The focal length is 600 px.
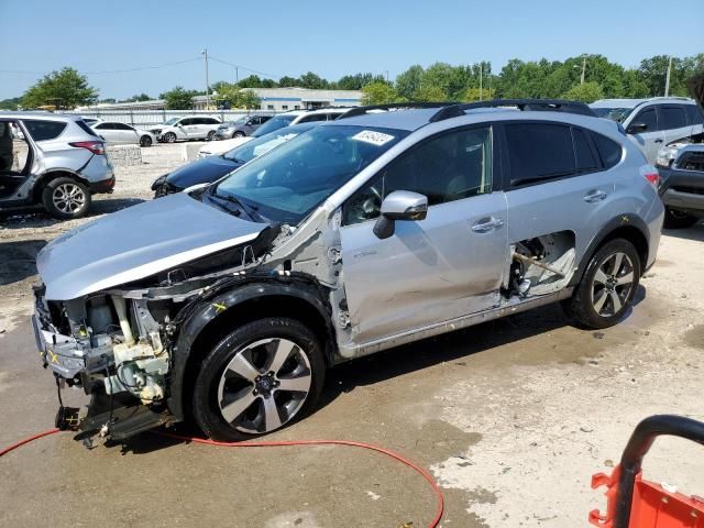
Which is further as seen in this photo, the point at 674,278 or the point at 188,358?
the point at 674,278

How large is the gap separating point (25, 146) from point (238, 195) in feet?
23.9

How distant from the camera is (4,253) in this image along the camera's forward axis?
8.09 meters

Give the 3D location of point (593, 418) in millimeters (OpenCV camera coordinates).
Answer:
(1514, 969, 3764)

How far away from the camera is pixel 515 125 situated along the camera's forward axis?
442 centimetres

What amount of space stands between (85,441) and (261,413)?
0.97 meters

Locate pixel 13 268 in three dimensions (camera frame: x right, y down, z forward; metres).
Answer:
(-4.16, 0.06, 7.39)

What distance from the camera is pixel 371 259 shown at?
3.62m

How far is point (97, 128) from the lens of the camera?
29203 millimetres

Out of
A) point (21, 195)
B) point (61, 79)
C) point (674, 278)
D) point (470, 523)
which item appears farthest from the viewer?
point (61, 79)

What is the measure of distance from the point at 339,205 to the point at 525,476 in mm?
1835

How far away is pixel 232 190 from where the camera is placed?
14.5 ft

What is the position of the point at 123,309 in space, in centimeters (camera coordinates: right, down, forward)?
(-123, 25, 323)

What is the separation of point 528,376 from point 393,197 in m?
1.81

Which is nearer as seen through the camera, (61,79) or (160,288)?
(160,288)

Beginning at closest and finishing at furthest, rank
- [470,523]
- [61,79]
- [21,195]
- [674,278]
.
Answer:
1. [470,523]
2. [674,278]
3. [21,195]
4. [61,79]

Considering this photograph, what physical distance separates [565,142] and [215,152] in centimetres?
989

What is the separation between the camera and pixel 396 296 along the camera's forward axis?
3779mm

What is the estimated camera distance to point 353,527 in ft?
9.25

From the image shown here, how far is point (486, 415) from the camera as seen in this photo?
12.5 feet

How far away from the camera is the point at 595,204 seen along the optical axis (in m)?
4.68

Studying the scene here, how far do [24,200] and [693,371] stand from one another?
976cm

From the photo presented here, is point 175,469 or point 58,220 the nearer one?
point 175,469
